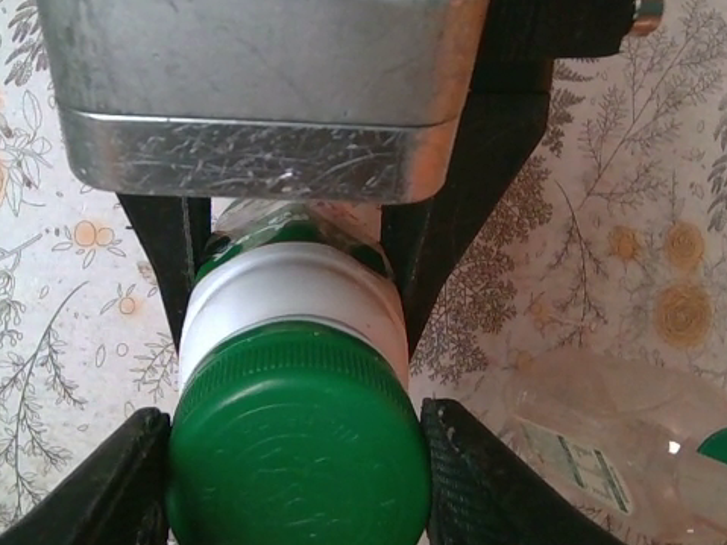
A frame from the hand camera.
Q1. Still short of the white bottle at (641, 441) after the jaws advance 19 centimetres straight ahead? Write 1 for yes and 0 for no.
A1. 0

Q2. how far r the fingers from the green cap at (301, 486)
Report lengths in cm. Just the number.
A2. 1.6

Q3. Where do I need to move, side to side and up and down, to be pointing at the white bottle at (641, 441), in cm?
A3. right by 14.0 and down by 10.6

